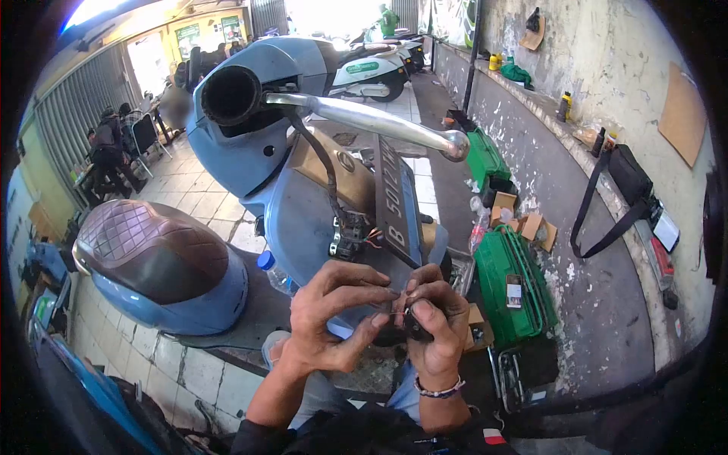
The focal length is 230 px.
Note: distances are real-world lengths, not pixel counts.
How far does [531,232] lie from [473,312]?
508 mm

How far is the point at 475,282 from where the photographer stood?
3.879 feet

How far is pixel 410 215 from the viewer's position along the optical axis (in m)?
0.423

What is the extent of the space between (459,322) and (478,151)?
1.763 meters

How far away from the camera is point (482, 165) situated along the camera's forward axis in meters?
1.545

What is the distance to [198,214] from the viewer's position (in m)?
1.677

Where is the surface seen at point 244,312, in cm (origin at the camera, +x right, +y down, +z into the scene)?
(-45.6, 33.0, 75.3)

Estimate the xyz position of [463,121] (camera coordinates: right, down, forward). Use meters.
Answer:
(1.077, -1.139, 2.227)

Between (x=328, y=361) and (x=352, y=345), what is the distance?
0.034 metres

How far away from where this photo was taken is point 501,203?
1.357 m

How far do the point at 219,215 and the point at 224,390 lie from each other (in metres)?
1.307

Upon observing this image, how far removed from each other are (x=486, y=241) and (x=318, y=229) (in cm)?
109.7

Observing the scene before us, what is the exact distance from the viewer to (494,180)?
1422mm

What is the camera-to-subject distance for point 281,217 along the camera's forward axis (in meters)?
0.276

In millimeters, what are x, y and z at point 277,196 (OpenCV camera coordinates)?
(-112, -36, 280)

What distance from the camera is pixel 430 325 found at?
19.6 cm

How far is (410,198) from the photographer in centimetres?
46.1
